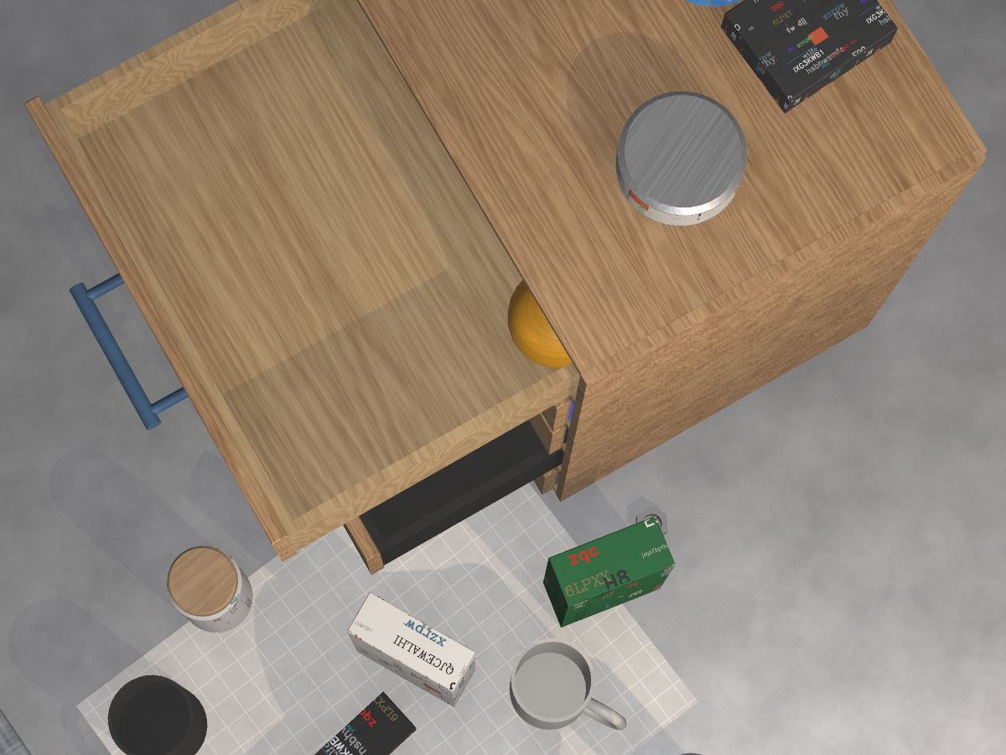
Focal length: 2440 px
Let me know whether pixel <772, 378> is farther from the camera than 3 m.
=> No
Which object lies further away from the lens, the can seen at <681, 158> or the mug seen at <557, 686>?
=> The mug
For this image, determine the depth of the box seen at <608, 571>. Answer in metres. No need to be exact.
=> 1.9 m
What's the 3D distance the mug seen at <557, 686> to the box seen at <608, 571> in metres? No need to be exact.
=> 0.2 m
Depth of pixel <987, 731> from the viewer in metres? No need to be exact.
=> 2.1 m
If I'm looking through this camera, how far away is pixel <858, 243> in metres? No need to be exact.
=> 1.7 m
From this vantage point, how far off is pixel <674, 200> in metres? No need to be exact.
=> 1.6 m
